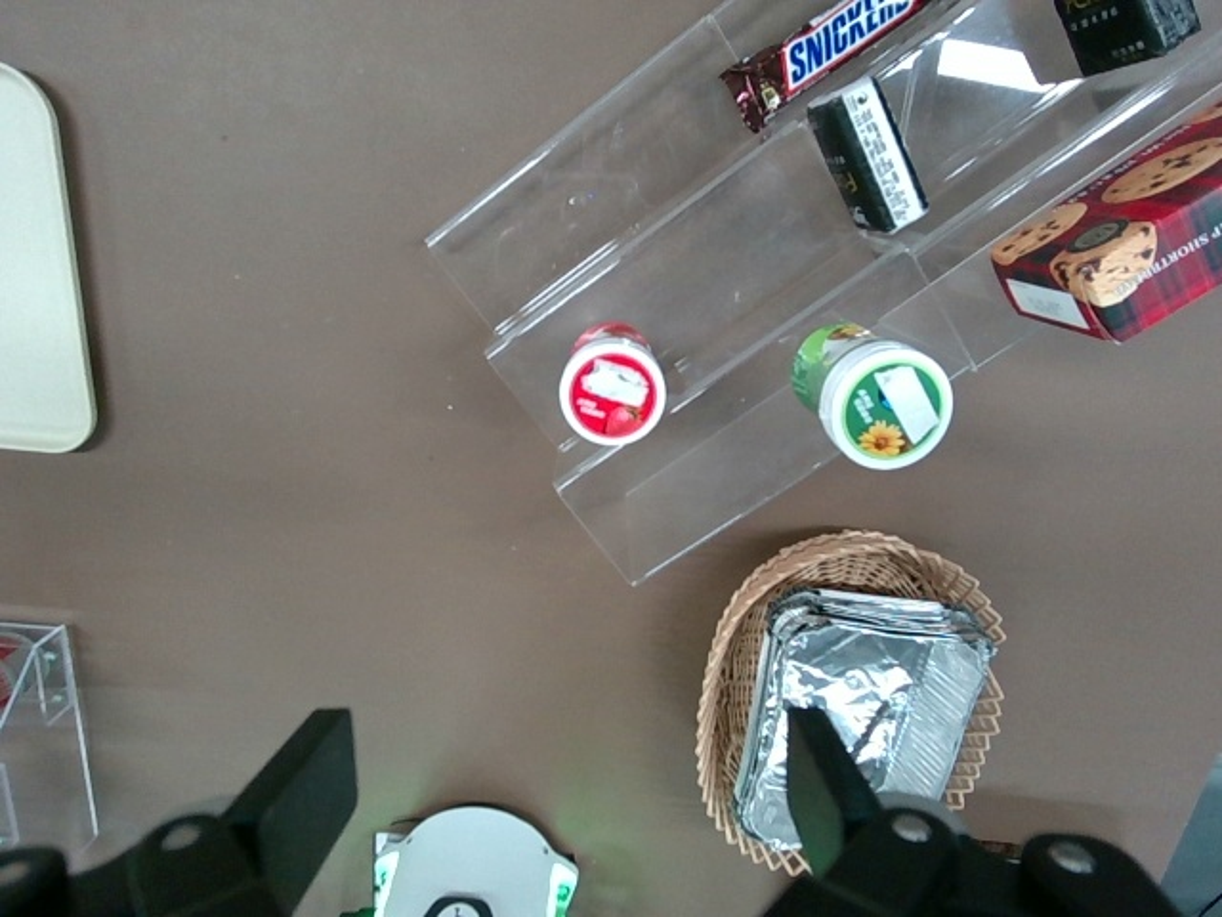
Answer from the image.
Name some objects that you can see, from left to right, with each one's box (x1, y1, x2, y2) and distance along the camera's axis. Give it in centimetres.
1. white plastic tray: [0, 65, 95, 453]; 54.7 cm
2. clear acrylic shelf: [0, 623, 99, 858]; 66.6 cm
3. clear acrylic shelf: [428, 0, 1222, 583]; 51.1 cm
4. wicker basket: [697, 531, 1004, 875]; 58.2 cm
5. chocolate bar: [720, 0, 934, 132]; 45.1 cm
6. silver foil package: [735, 588, 995, 850]; 58.1 cm
7. chocolate bar: [808, 76, 928, 233]; 36.8 cm
8. red cookie box: [991, 101, 1222, 342]; 29.6 cm

